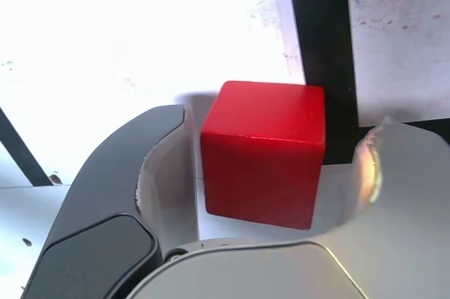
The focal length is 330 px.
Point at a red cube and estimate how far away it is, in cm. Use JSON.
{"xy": [262, 154], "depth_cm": 11.0}
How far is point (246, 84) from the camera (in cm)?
13.6
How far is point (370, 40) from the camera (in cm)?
11.6
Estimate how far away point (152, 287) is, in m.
0.057
